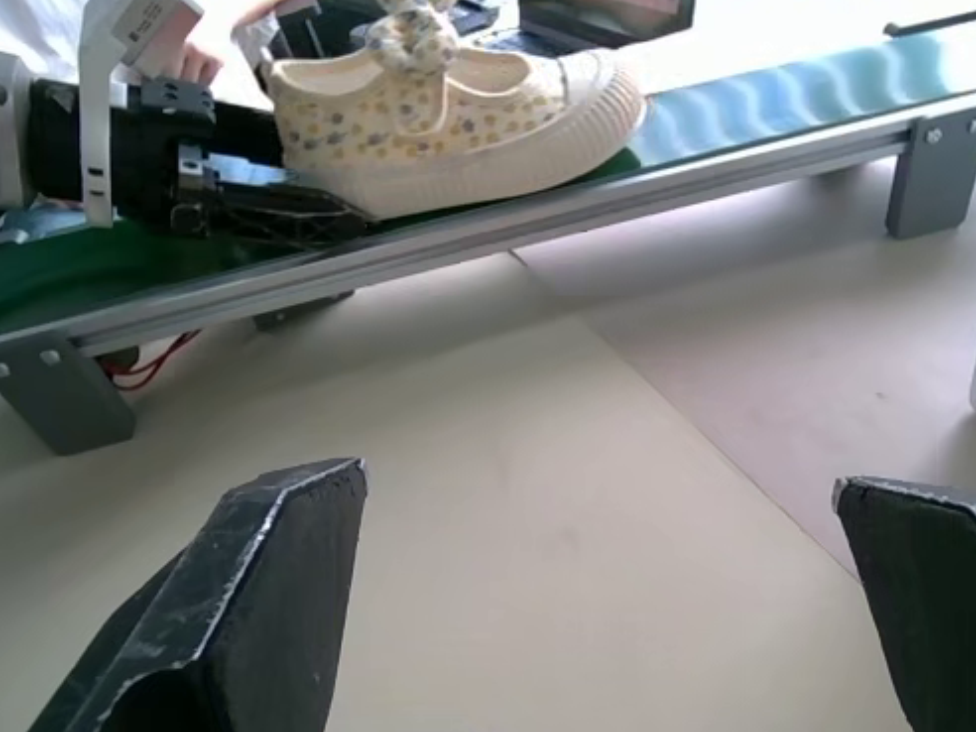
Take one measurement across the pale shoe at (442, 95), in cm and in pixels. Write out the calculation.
True span ~ 15.0 cm
Opposite edges: (278, 124), (620, 65)
Span in the image = sqrt((620 - 278)**2 + (124 - 65)**2) = 347 px
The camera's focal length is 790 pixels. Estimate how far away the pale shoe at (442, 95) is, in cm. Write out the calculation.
Depth = focal length * true span / span in the image = 790 * 15.0 / 347 = 34.1 cm
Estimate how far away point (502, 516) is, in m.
0.313
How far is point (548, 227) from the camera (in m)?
0.356
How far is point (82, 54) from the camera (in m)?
0.292
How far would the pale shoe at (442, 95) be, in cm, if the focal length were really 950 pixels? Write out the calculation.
Depth = focal length * true span / span in the image = 950 * 15.0 / 347 = 41.1 cm
